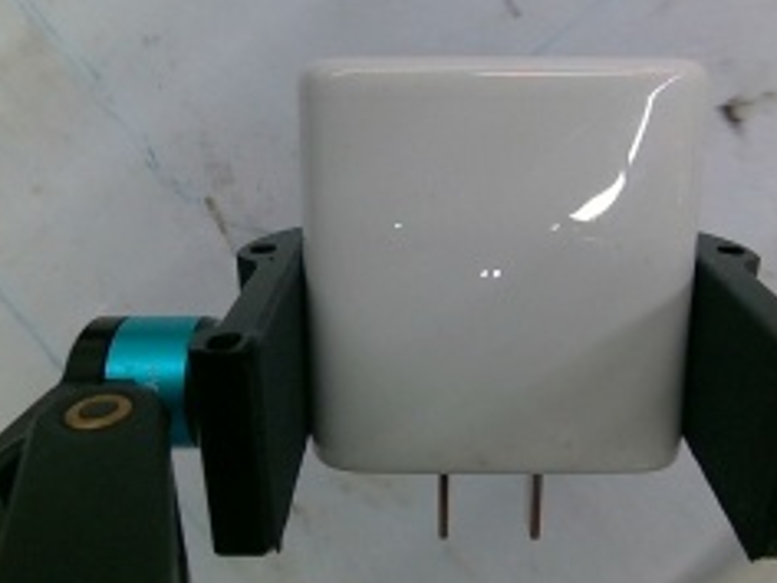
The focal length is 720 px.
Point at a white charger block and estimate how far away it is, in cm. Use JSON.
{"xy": [498, 169], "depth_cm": 8.8}
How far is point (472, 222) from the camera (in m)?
0.09
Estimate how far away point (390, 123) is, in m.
0.09
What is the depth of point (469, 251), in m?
0.09
